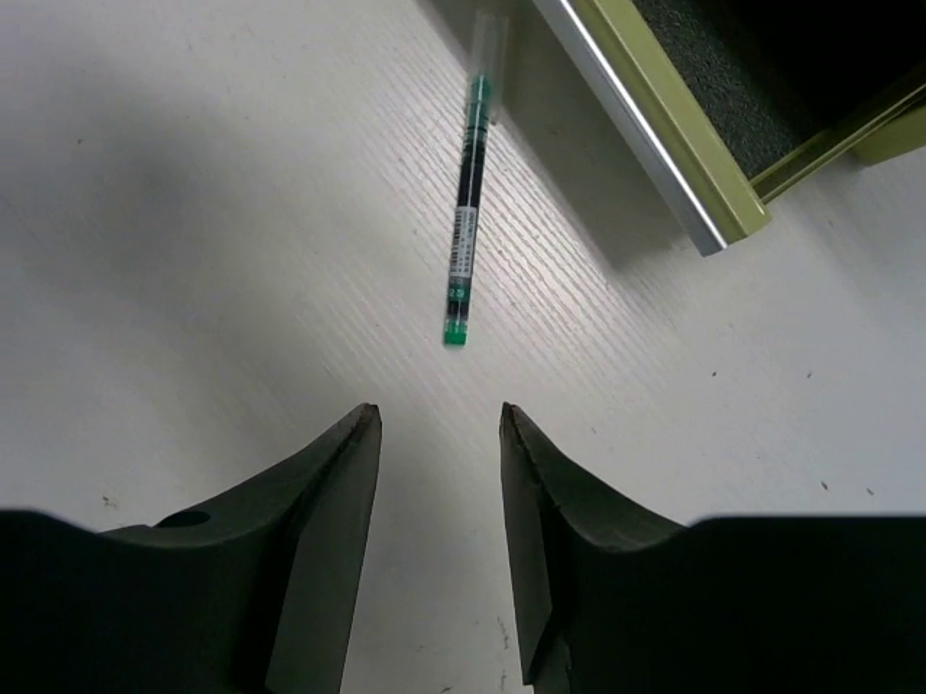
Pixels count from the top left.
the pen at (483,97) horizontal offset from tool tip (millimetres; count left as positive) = -14
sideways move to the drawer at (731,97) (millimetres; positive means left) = -116
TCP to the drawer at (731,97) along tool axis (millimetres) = 149
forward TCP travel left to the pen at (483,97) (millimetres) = 156
